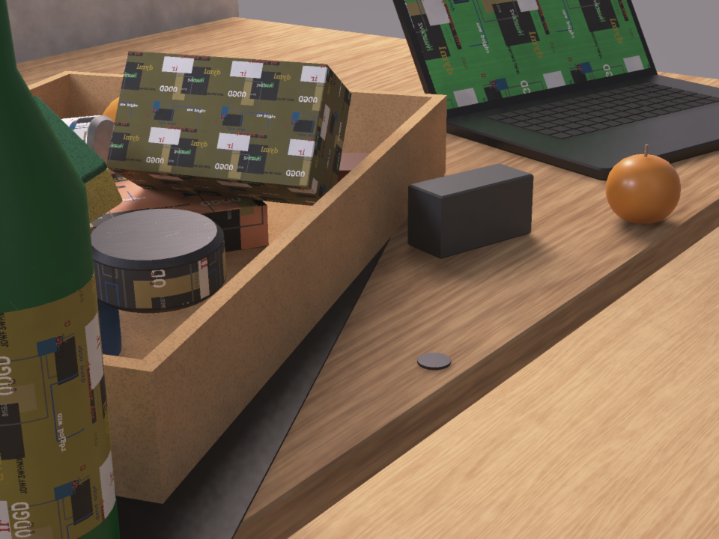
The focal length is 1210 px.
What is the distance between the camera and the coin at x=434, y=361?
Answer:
76.8 centimeters or so.
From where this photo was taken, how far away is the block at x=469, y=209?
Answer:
94.3 centimeters or so.
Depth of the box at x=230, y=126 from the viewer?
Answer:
I'd say 90.0 centimeters.
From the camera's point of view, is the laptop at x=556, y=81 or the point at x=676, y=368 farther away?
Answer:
That would be the point at x=676, y=368.
